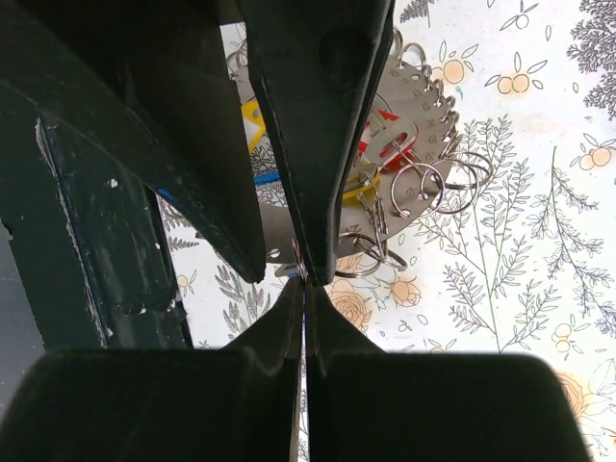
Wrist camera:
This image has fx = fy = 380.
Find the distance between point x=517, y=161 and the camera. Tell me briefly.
21.5 centimetres or so.
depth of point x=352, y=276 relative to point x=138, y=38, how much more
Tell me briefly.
17.9 centimetres.
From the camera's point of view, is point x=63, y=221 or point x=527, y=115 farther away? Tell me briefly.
Probably point x=63, y=221.
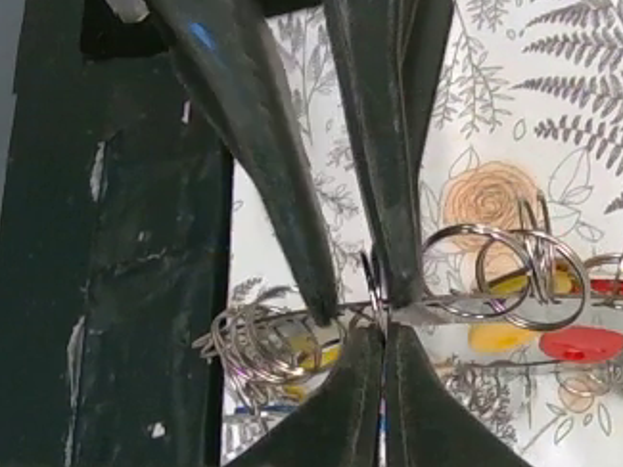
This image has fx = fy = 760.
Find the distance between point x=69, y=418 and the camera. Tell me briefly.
33.4 centimetres or so.
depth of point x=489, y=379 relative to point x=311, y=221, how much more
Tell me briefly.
15.2 centimetres.
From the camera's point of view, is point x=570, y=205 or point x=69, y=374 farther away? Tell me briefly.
Probably point x=69, y=374.
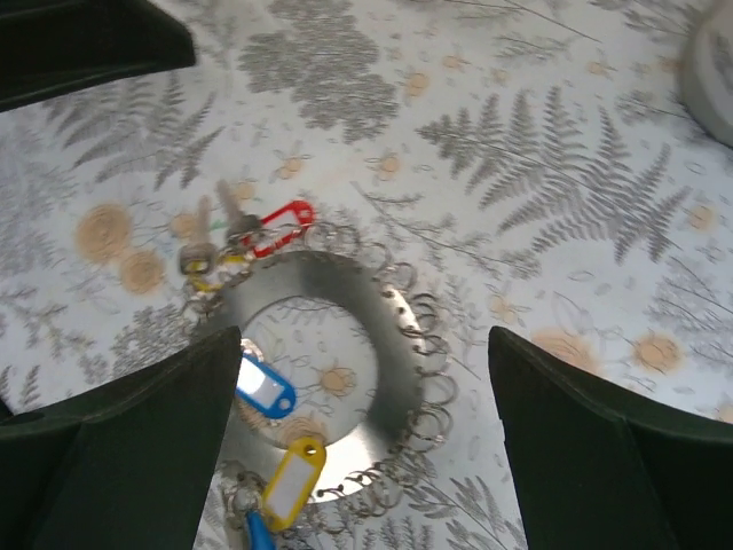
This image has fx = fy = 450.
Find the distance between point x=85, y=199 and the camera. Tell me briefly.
30.0 centimetres or so.
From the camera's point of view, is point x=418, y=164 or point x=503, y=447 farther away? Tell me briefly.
Probably point x=418, y=164.
